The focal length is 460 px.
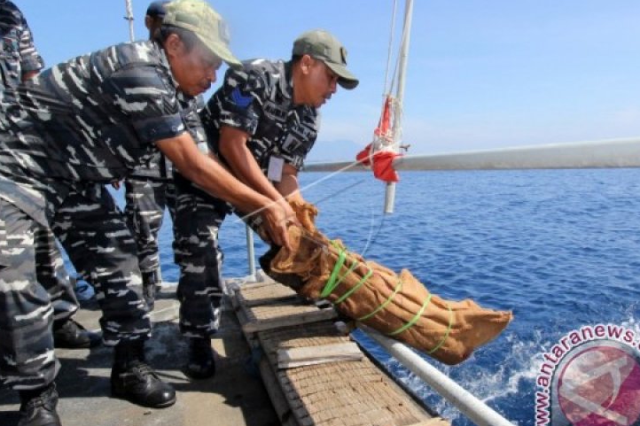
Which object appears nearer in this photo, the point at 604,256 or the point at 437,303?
the point at 437,303

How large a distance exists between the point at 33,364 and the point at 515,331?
6.50 metres

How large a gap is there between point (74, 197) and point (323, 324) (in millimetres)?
1800

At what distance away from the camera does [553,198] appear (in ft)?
86.6

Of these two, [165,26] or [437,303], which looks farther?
[437,303]

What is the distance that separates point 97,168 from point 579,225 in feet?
60.4

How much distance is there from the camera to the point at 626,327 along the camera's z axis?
7104 mm

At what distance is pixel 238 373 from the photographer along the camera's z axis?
10.1ft

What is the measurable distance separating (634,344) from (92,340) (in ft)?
15.1

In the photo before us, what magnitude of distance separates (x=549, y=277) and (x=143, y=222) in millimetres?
9390

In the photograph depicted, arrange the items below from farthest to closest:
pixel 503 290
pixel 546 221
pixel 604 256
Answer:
pixel 546 221
pixel 604 256
pixel 503 290

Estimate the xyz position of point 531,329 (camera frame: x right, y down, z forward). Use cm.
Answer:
(327, 180, 717)

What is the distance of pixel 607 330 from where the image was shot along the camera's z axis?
4829 mm

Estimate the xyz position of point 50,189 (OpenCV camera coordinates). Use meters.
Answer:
(-1.39, -0.12, 2.38)

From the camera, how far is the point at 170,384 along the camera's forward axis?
284cm

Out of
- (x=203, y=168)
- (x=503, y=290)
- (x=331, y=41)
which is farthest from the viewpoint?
(x=503, y=290)

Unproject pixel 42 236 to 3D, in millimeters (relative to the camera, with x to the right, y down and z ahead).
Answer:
(-1838, 158, 3051)

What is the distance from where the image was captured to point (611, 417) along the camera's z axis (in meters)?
3.39

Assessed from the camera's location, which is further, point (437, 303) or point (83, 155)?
point (437, 303)

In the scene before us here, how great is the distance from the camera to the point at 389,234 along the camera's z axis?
17630 millimetres

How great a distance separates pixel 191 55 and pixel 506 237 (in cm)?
1525

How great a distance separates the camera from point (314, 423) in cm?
213

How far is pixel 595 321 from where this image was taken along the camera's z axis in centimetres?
756
